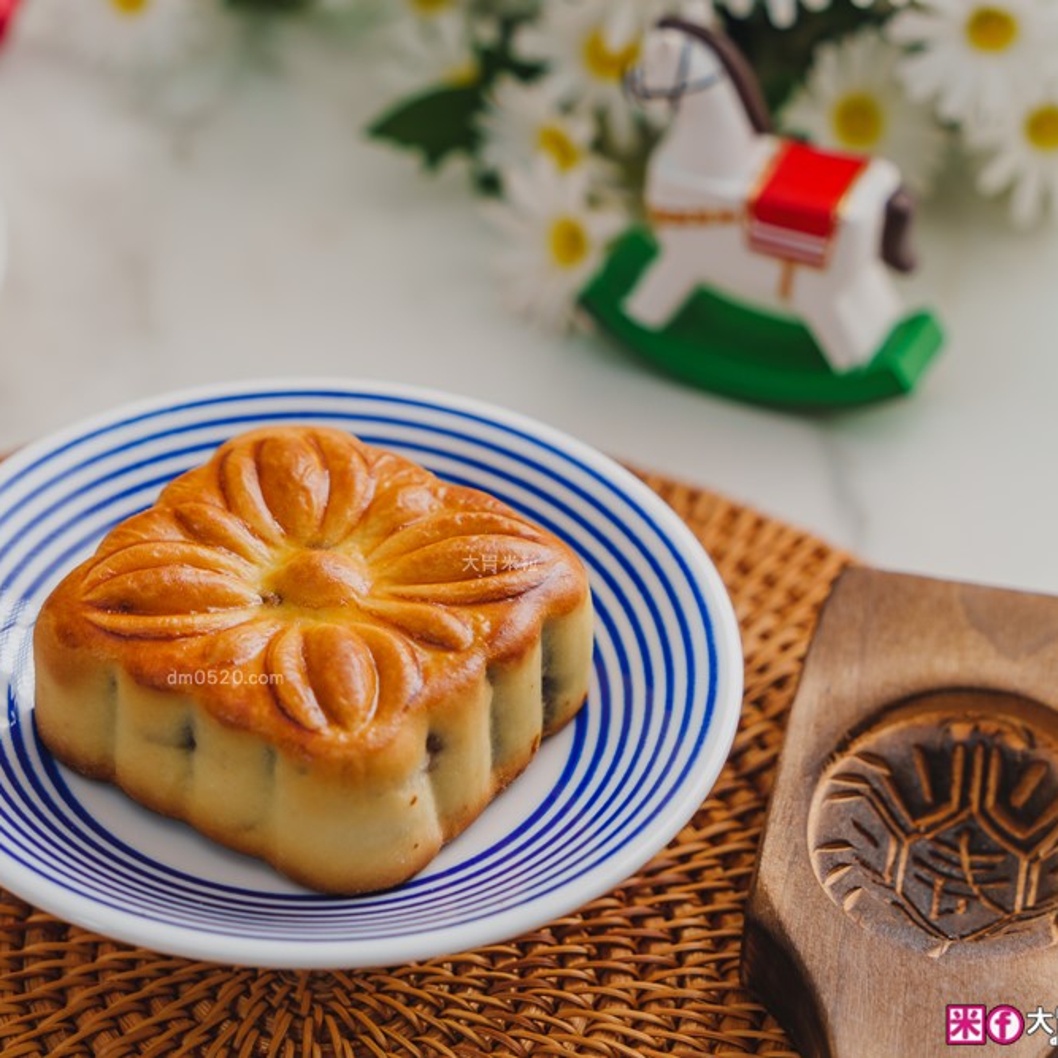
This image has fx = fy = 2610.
> Is the rocking horse ornament's width under 20 cm? Yes or no?
Yes.
> How far off is the rocking horse ornament from whoever took this picture in cm?
Depth: 55.2 cm.
> The blue and white striped plate seen at column 207, row 881 is how far from the camera in cm?
Roughly 41.1 cm from the viewpoint.
